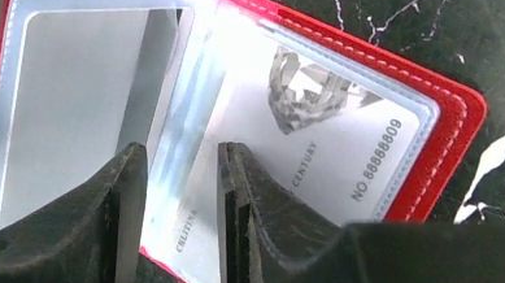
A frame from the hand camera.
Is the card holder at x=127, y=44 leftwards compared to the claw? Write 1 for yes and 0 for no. 1
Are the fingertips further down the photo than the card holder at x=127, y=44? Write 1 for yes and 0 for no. 1
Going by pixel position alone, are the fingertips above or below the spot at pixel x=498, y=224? above
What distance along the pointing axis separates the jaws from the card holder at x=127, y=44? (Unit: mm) 20
